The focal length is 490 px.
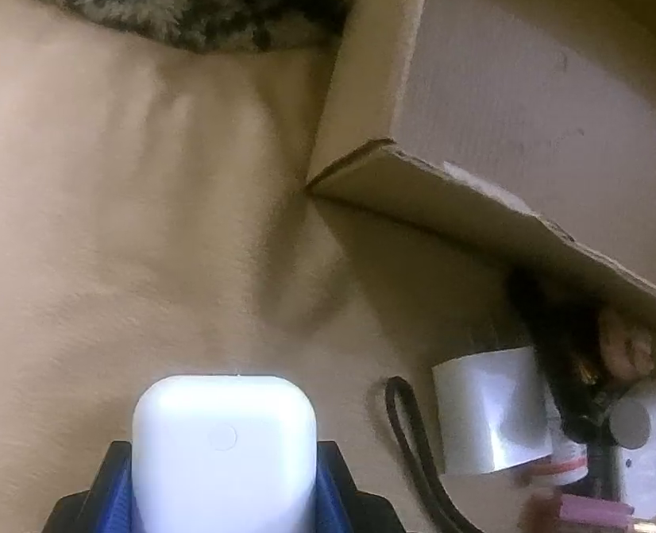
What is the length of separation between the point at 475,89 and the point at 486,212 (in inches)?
4.47

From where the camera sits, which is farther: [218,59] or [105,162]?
[218,59]

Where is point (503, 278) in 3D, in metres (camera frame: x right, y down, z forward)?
(0.075, 0.003, 0.199)

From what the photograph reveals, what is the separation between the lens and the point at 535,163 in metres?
0.211

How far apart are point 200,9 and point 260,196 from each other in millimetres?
95

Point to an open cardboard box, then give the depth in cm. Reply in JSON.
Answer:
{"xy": [586, 101], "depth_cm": 21.9}

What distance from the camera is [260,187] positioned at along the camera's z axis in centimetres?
18.1

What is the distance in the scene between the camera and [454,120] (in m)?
0.202

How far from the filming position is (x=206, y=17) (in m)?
0.194

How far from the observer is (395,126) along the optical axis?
95mm

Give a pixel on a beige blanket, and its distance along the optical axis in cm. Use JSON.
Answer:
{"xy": [68, 221], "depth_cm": 16.0}

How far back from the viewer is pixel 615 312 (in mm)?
199

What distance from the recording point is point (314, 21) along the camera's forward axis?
0.200 meters

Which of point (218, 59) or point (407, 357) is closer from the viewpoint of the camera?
point (407, 357)

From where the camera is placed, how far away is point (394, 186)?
0.126m

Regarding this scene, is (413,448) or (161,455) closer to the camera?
(161,455)

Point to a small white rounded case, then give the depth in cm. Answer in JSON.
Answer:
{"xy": [223, 484], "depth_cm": 8.6}

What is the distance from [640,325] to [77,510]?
0.776 ft

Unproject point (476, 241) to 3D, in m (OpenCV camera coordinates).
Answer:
(0.055, -0.010, 0.176)

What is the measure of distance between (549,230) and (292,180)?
0.106 m
